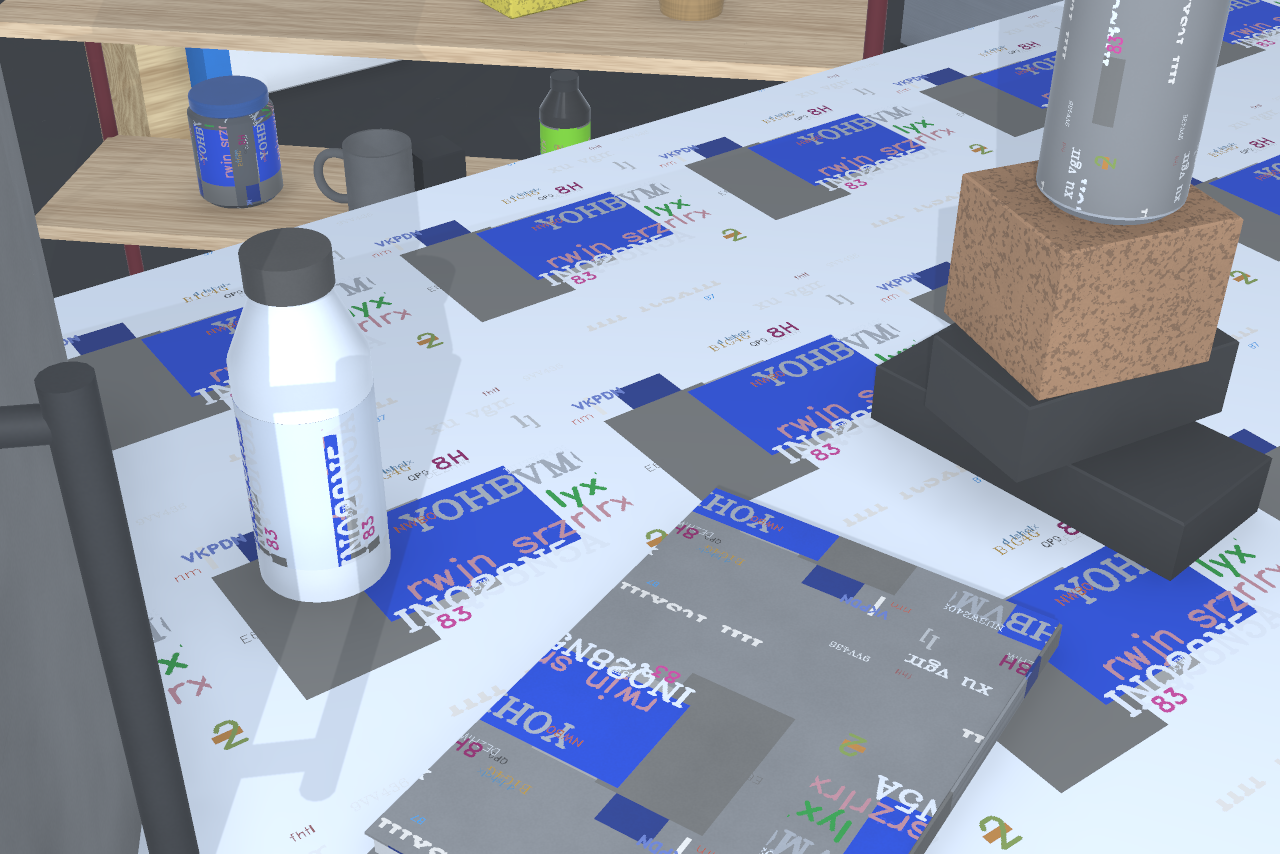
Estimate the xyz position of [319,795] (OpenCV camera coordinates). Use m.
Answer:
(-0.101, 0.116, 0.510)

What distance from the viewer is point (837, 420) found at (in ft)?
2.240

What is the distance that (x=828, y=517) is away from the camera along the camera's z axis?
628mm

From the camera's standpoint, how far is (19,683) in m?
0.366

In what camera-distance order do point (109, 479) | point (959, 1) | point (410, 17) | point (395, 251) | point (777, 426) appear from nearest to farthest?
point (109, 479)
point (777, 426)
point (395, 251)
point (410, 17)
point (959, 1)

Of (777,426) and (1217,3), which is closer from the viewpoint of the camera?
(1217,3)

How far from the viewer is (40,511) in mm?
399

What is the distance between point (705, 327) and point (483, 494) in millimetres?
157

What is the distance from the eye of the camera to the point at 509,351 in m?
0.725

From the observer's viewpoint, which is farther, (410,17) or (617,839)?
(410,17)

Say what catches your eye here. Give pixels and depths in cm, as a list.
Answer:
- box (1085, 284): 56.2 cm

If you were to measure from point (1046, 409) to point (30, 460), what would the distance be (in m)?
0.353

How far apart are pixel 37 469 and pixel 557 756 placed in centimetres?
18.9

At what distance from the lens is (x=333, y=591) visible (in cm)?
58.3

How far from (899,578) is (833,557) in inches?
1.00

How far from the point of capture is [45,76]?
2.610 meters

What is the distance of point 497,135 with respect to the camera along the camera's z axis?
244.3 cm

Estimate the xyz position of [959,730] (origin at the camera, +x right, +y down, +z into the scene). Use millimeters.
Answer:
(102, 97, 521)
